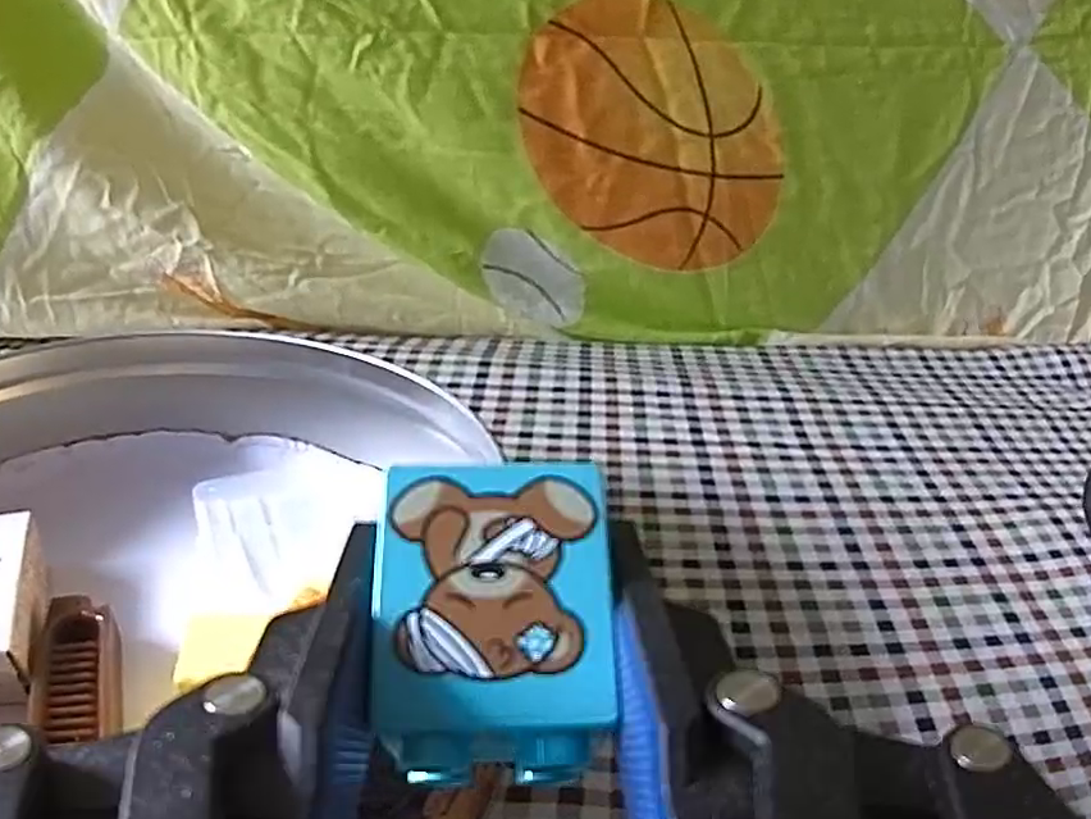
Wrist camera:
Question: The blue bear block at (494, 562): how wide in inches? Return JSON.
Answer: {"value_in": 1.2}

Question: Between the blue bear block at (494, 562) and the brown comb, what's closest to the camera? Return JSON.
Answer: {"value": "blue bear block"}

